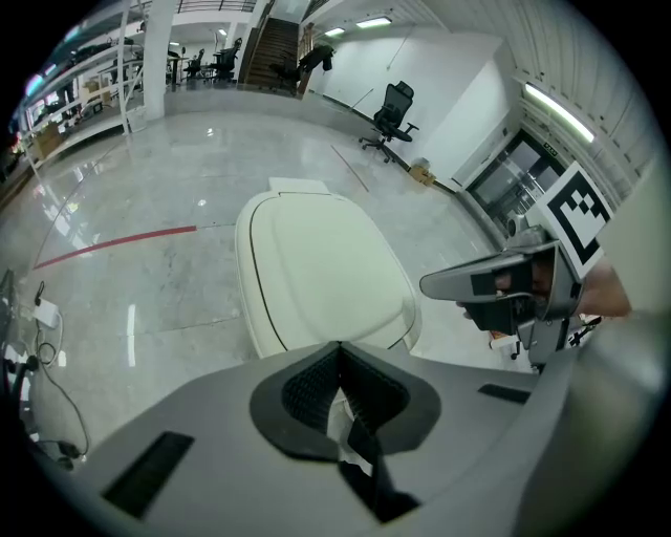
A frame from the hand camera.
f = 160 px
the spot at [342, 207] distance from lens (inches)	9.0
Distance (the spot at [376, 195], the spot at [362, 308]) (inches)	51.0
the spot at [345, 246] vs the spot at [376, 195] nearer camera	spot at [345, 246]
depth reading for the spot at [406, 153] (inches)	83.9
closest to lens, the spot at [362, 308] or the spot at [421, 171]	spot at [362, 308]
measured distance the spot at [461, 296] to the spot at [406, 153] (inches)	116.2
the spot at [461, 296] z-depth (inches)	4.5
